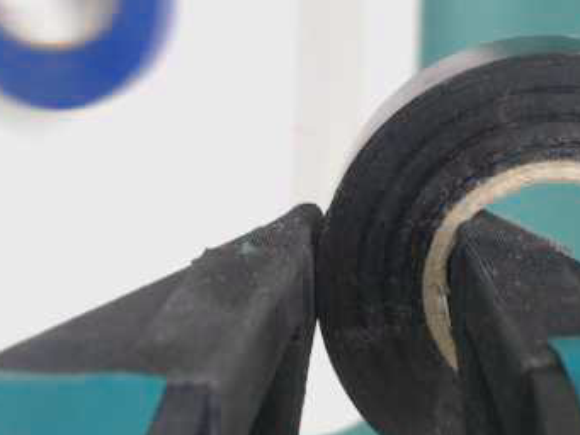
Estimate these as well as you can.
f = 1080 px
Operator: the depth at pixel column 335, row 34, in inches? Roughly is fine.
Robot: Close to 14 inches.
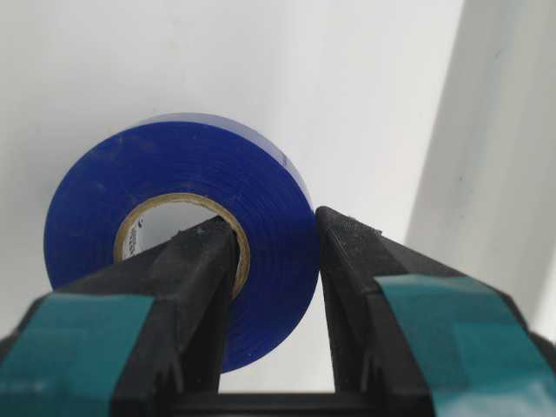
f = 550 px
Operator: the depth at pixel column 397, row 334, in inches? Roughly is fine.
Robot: Close to 3 inches.
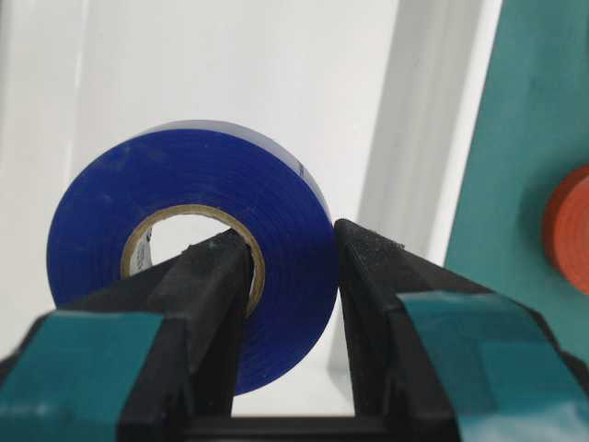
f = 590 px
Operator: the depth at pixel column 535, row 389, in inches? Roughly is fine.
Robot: Close to 3 inches.
